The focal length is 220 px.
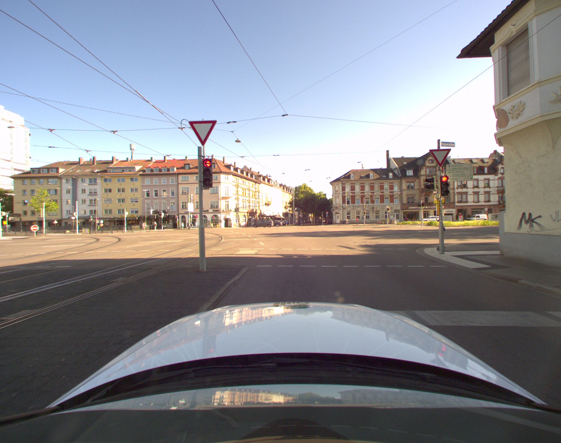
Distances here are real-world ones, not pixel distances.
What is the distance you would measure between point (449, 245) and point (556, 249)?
4.81m

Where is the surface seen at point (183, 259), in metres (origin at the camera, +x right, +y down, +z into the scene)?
(-3.54, 1.39, 8.36)

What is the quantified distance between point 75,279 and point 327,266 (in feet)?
22.3

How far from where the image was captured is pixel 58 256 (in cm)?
1004

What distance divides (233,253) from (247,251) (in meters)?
0.71

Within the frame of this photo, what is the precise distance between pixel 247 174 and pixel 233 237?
185 feet

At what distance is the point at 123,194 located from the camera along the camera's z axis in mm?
59912

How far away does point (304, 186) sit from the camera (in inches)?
2746

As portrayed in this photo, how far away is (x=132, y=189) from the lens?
60.1 metres

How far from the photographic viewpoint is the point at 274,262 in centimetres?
753

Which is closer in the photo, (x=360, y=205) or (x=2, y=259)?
(x=2, y=259)

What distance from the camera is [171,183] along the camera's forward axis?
2344 inches

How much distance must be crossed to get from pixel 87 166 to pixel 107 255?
73.3 m

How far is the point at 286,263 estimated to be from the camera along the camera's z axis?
24.8ft

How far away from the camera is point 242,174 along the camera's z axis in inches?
2627

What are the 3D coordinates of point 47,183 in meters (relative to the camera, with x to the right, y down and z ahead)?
(-61.58, -9.94, 61.05)

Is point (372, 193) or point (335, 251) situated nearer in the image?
point (335, 251)

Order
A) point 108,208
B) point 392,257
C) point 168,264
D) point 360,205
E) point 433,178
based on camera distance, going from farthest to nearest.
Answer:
point 108,208
point 360,205
point 433,178
point 392,257
point 168,264

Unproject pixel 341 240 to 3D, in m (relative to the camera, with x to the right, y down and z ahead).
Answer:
(3.97, 1.22, 14.12)

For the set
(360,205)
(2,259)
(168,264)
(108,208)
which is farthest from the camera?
(108,208)

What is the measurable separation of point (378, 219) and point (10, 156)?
124363mm

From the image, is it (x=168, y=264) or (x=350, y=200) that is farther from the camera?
(x=350, y=200)

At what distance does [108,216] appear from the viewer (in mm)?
60171
